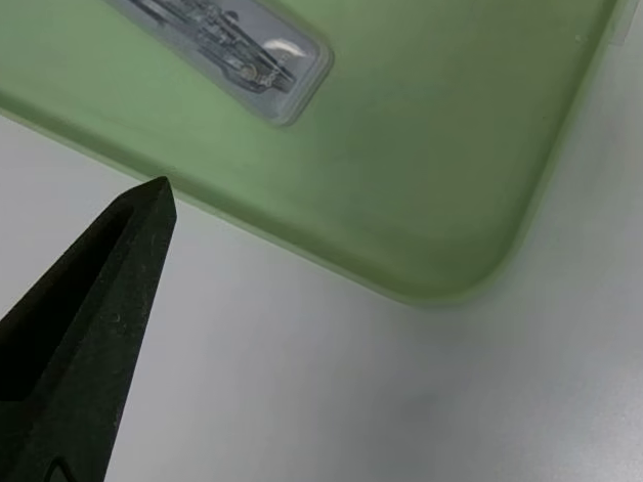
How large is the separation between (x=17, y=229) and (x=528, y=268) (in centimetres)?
22.1

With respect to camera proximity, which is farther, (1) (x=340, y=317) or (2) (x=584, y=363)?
(1) (x=340, y=317)

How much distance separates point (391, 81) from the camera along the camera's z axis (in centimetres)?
24.3

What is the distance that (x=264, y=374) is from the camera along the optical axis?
26.6 centimetres

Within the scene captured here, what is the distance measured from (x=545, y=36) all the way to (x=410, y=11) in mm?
50

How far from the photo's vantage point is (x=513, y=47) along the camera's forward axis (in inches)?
8.97

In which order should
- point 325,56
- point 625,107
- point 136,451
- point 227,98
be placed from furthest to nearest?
point 136,451, point 227,98, point 325,56, point 625,107

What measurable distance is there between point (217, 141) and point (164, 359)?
93 millimetres

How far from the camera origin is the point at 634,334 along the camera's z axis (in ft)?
0.718

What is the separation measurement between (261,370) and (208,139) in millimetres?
95

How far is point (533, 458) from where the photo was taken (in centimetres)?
23.1

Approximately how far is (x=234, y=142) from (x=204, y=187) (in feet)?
0.073

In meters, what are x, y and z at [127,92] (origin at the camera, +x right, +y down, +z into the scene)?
(-0.080, -0.062, 0.281)

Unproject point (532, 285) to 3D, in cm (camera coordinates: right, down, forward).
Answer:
(7.5, 1.5, 23.0)

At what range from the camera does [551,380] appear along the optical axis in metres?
0.228

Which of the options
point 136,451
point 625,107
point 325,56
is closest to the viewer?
point 625,107

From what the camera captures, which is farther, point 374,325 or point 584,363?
point 374,325

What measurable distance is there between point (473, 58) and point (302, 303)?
0.366 feet

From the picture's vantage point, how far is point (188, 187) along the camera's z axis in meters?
0.273

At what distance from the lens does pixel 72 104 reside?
0.290 meters

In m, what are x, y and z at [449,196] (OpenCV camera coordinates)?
(0.047, -0.016, 0.237)

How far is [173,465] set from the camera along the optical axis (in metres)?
0.281

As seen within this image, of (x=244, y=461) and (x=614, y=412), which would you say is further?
(x=244, y=461)
